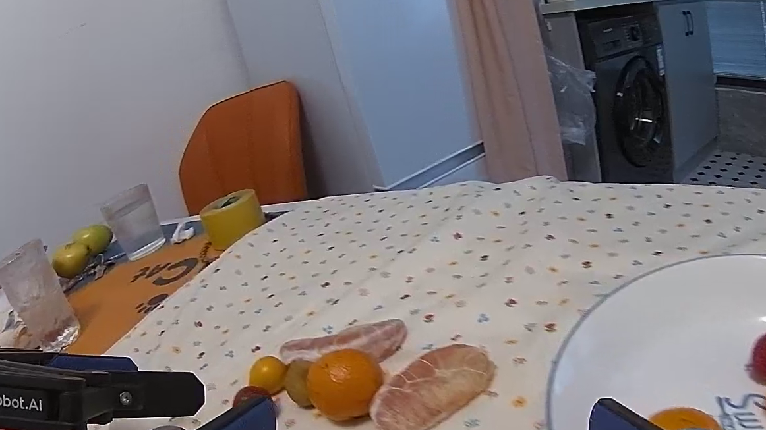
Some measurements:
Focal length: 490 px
* **the orange at x=344, y=382 aperture needed:** 40 mm
